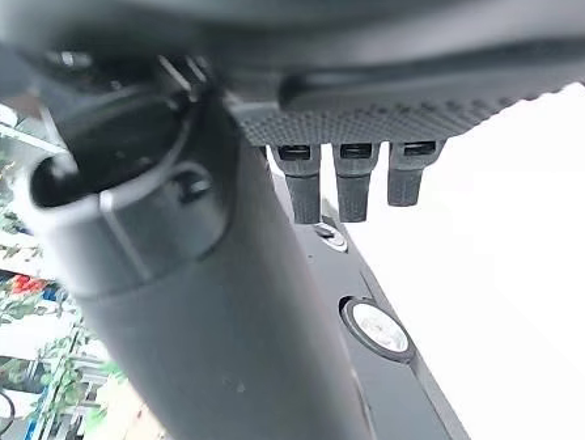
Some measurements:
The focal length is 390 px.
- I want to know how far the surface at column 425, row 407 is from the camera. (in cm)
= 75.2
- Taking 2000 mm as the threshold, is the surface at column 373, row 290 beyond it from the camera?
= No
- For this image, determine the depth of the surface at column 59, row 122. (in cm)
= 5.4
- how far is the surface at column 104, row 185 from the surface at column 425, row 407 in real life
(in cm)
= 84.6
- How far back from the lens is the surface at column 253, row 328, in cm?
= 6.2
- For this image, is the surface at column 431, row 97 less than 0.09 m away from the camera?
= Yes
